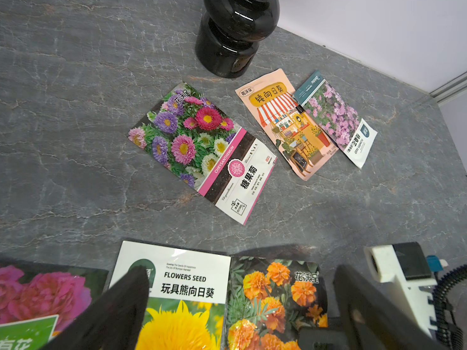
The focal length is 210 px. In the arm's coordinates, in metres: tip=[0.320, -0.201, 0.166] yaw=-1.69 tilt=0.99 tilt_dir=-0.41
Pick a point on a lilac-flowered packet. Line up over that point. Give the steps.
Lilac-flowered packet: pixel (339, 119)
Where the gripper would land: (179, 273)
Error right in the picture ≈ 0.264 m
Error up in the picture ≈ 0.241 m
Picture right, in the arm's axes = (cos(yaw), sin(yaw)) = (cos(-1.69), sin(-1.69)) = (-0.119, -0.993)
Picture up, in the arm's axes = (-sin(yaw), cos(yaw)) = (0.993, -0.119)
Move = error right · picture right + error up · picture up = 0.264 · (-0.119, -0.993) + 0.241 · (0.993, -0.119) = (0.208, -0.291) m
New position = tip + move = (0.320, -0.201) + (0.208, -0.291) = (0.528, -0.492) m
Distance to move = √(0.208² + (-0.291)²) = 0.358 m
Already lined up (within 0.02 m)? 0.358 ≥ 0.02, so no
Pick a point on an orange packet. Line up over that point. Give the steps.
Orange packet: pixel (302, 143)
Where the gripper would land: (179, 273)
Error right in the picture ≈ 0.174 m
Error up in the picture ≈ 0.176 m
Picture right, in the arm's axes = (cos(yaw), sin(yaw)) = (cos(-1.69), sin(-1.69)) = (-0.119, -0.993)
Picture up, in the arm's axes = (-sin(yaw), cos(yaw)) = (0.993, -0.119)
Move = error right · picture right + error up · picture up = 0.174 · (-0.119, -0.993) + 0.176 · (0.993, -0.119) = (0.154, -0.194) m
New position = tip + move = (0.320, -0.201) + (0.154, -0.194) = (0.474, -0.395) m
Distance to move = √(0.154² + (-0.194)²) = 0.248 m
Already lined up (within 0.02 m)? 0.248 ≥ 0.02, so no
